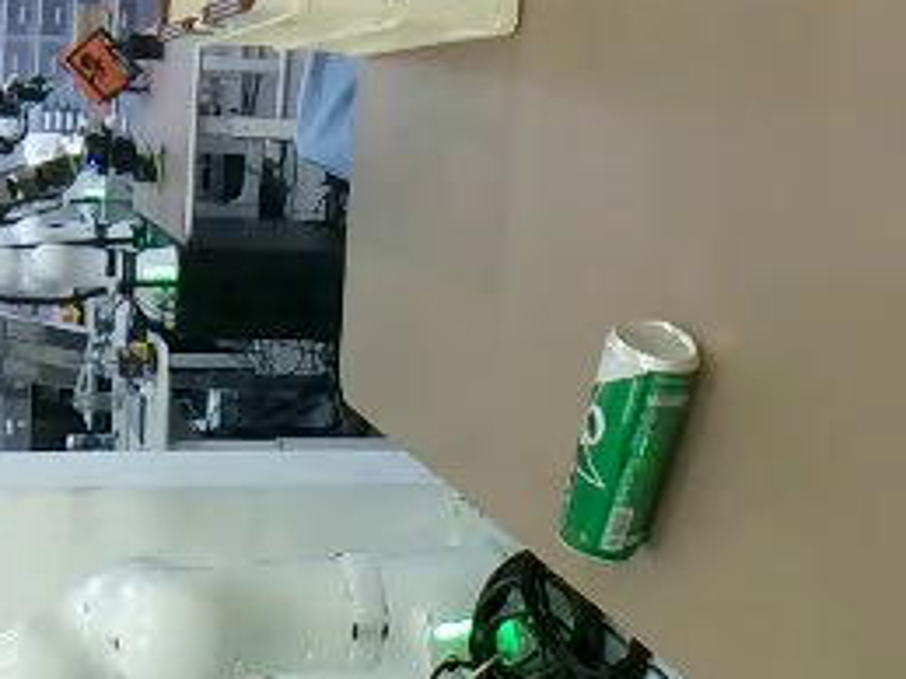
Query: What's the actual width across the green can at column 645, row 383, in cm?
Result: 5.3
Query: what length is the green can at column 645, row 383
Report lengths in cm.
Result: 13.9
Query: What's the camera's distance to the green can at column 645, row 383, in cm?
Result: 66.3
